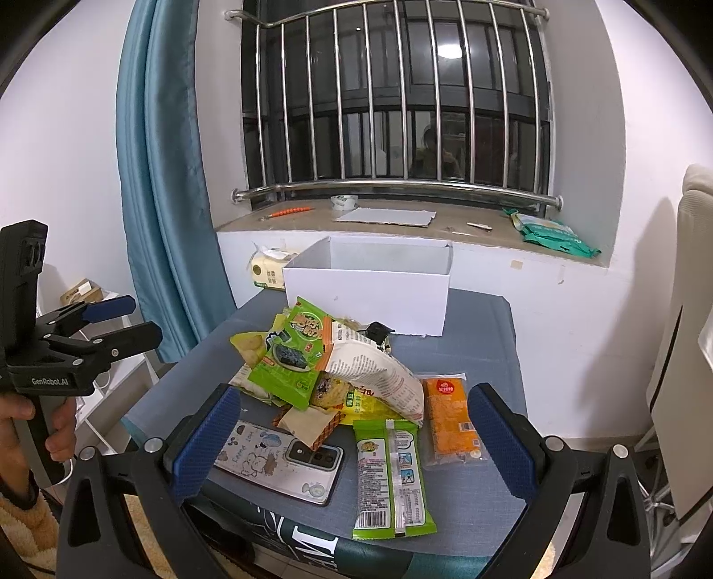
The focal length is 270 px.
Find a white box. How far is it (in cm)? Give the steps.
Pixel: (395, 282)
Endpoints: (282, 271), (448, 290)
Apparent span = √((448 − 282)² + (290 − 271)²) = 167 px
Actual span ≈ 27.2 cm
Distance = focal length × actual span ÷ apparent span = 270 × 27.2 ÷ 167 = 44.0 cm
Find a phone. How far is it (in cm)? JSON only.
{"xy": [271, 459], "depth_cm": 26.2}
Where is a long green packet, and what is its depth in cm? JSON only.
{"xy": [392, 495], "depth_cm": 21.8}
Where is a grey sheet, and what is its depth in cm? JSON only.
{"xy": [471, 505], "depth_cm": 20.7}
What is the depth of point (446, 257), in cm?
57.3
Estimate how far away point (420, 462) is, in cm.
26.4
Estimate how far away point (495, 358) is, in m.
0.40
